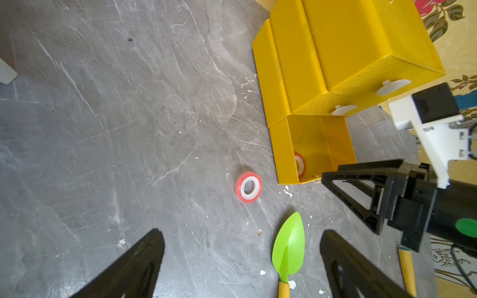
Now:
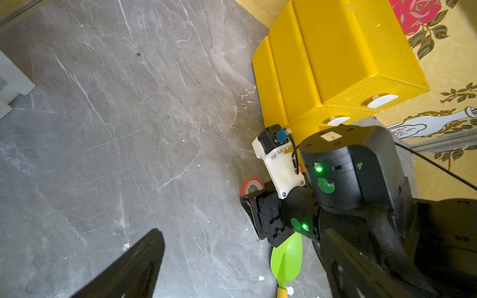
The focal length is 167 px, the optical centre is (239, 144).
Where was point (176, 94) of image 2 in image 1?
[171, 83]
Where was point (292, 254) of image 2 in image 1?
[294, 248]
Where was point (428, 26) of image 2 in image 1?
[442, 6]
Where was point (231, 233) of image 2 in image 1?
[231, 227]
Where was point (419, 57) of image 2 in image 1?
[432, 40]
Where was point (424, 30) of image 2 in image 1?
[438, 10]
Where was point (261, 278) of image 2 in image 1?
[262, 272]
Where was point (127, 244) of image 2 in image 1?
[123, 240]
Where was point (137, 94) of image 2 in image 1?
[129, 82]
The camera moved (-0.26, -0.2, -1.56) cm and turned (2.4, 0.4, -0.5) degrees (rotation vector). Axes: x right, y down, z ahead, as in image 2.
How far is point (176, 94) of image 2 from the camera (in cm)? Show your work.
Same point in image 1: (171, 83)
Lens distortion: small
Without the rotation = (171, 83) rotated by (-2.4, -0.4, 0.5) degrees = (171, 90)
Shift in x = 171 - 176 = -5 px, too small to triangulate
Estimated depth ≈ 32.0 cm
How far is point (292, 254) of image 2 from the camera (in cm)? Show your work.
Same point in image 1: (294, 248)
Lens distortion: small, but non-square pixels can throw off triangulation
Estimated depth ≈ 32.6 cm
